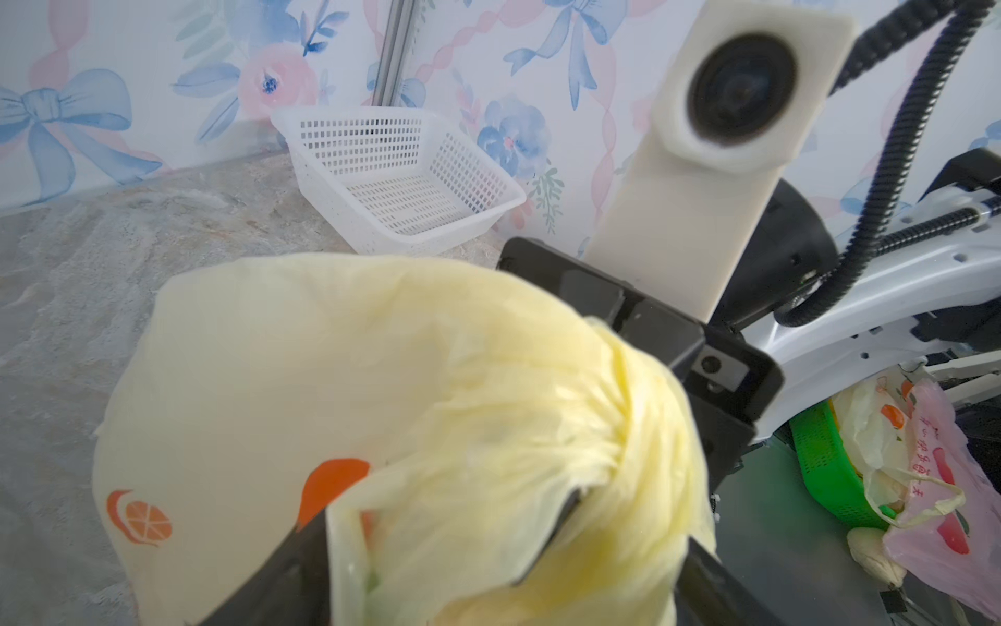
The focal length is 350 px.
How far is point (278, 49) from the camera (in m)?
0.508
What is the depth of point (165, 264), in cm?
38.2
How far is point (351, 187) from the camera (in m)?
0.596
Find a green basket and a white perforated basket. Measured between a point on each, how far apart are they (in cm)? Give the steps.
Green basket: pixel (832, 481), depth ~ 62.4 cm
White perforated basket: pixel (394, 177), depth ~ 66.6 cm
Gap across the image ~ 95.2 cm
Depth gap = 66.6 - 62.4 = 4.2 cm
Distance = sqrt(gap across the image**2 + depth gap**2) = sqrt(95.2**2 + 4.2**2) = 95.3 cm
